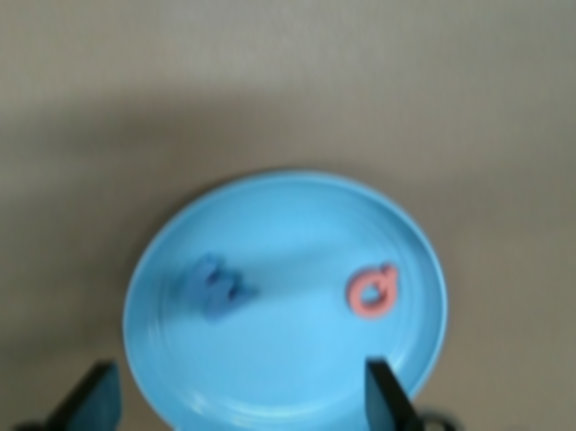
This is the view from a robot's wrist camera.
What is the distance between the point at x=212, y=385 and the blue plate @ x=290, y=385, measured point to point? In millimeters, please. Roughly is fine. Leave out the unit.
53
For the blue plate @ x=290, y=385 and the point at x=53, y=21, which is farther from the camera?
blue plate @ x=290, y=385
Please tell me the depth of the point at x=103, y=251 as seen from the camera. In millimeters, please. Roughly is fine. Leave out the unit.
250
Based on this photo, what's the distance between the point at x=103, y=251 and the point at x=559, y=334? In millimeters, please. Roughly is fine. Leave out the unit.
325
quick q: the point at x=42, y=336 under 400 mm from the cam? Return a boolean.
true
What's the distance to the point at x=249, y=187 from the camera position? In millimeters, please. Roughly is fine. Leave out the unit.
231
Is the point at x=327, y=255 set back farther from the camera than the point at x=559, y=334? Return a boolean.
false
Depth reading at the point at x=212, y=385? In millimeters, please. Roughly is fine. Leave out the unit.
279
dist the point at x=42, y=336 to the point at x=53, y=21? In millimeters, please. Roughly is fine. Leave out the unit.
190
